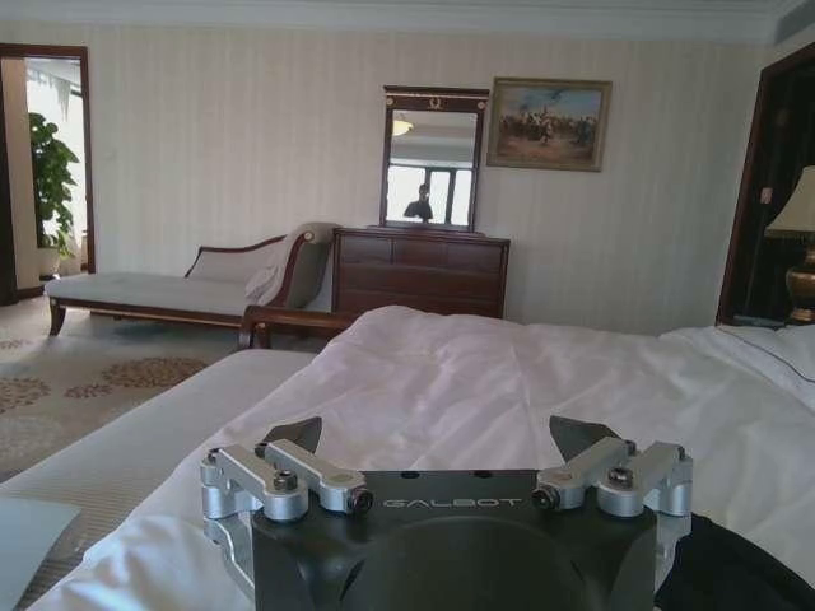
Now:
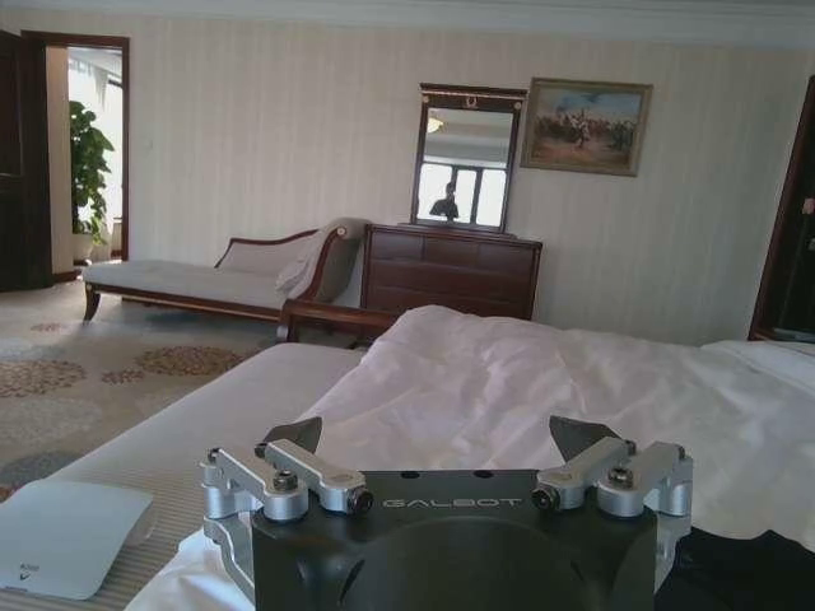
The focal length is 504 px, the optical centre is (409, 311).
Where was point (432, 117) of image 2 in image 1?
[399, 120]
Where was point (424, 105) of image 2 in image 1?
[388, 107]
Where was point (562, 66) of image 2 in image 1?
[523, 65]
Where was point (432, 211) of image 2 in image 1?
[406, 213]
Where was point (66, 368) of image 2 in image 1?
[28, 385]
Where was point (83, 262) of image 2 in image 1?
[50, 277]
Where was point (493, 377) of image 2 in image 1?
[443, 373]
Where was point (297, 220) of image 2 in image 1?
[266, 227]
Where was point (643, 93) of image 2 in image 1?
[603, 90]
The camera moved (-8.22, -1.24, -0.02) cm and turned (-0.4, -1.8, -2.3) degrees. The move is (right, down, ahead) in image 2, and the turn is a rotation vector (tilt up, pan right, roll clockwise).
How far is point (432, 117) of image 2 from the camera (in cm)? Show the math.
Match in image 1: (399, 120)
Lens distortion: small
With the camera's turn undone = (399, 120) rotated by (0.4, 1.8, 2.3) degrees = (423, 116)
Disparity in x = 423 - 432 = -9 px, too small to triangulate
Depth ≈ 351.9 cm
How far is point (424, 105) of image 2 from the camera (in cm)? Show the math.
Match in image 1: (388, 107)
Lens distortion: small
With the camera's turn undone = (388, 107) rotated by (0.4, 1.8, 2.3) degrees = (412, 103)
Disparity in x = 412 - 424 = -12 px
Pixels from centre = 412 - 409 = 3 px
Depth = (focal length × move right - pixels from centre × move ahead) / disparity = (504 × (-8.22) - 3 × (-0.02)) / (-12) = (-4142.88 - (-0.06)) / (-12) = -4142.82 / (-12) = 345.2 cm
